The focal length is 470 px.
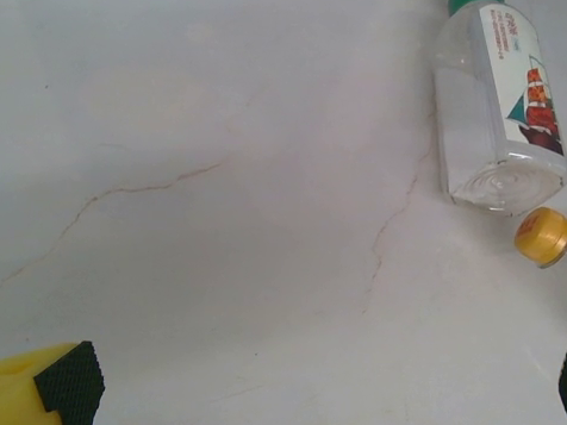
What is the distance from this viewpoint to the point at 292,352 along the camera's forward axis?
0.772 feet

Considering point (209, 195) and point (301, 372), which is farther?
point (209, 195)

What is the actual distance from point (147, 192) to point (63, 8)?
141mm

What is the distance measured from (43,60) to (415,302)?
0.257 m

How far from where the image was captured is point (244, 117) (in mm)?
289

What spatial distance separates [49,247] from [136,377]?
7.7cm

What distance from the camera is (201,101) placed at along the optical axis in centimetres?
28.8

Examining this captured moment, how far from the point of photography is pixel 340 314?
0.247 metres

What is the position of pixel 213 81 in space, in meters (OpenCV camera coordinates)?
(-0.044, -0.083, 0.296)

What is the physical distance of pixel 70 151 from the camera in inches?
10.20

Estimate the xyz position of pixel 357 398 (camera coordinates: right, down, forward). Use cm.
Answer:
(3.7, 9.1, 23.1)

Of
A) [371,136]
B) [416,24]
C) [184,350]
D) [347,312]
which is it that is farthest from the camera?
[416,24]

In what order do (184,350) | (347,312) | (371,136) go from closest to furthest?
(184,350) → (347,312) → (371,136)

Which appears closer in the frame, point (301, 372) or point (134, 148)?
point (301, 372)

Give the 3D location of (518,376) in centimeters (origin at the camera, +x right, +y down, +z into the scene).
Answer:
(12.9, 9.0, 25.0)

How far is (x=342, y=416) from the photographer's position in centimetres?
22.7

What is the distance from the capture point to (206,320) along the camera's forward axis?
235 millimetres

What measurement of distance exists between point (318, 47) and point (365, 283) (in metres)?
0.172

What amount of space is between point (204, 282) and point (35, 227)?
87 mm

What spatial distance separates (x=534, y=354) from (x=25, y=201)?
0.284 meters

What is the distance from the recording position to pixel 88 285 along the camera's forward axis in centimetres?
23.2

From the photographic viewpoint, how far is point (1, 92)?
267mm

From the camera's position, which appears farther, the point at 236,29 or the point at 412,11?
the point at 412,11
